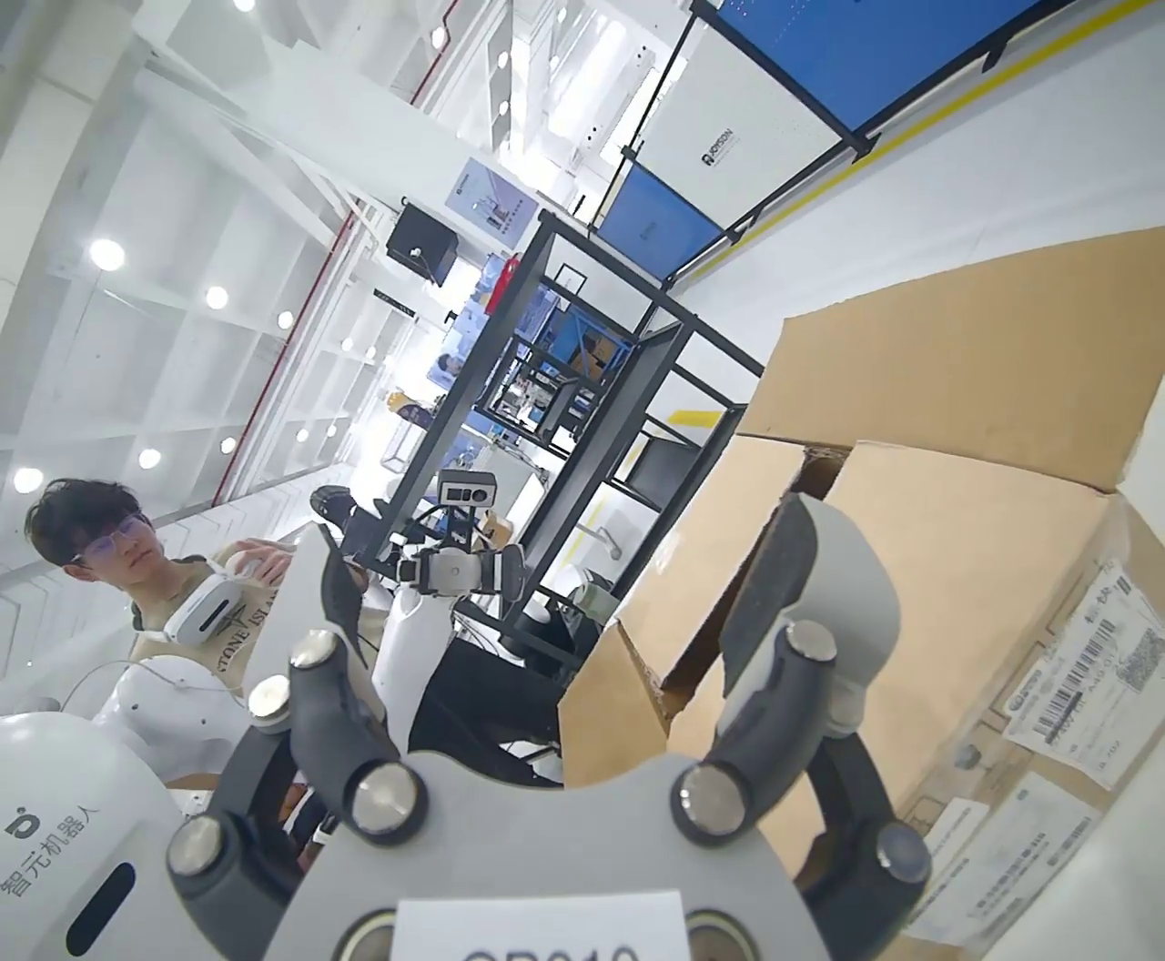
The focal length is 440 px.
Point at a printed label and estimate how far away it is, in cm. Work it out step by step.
Pixel: (616, 925)
Opposite edges: (395, 926), (685, 926)
Size in the image = 685 − 395 = 290 px
True size ≈ 3.2 cm
Depth = focal length × true size / size in the image = 440 × 3.2 / 290 = 4.9 cm
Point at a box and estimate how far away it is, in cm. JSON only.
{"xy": [1033, 361], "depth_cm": 19.0}
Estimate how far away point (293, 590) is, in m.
0.09
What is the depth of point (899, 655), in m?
0.20
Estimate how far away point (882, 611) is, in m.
0.07
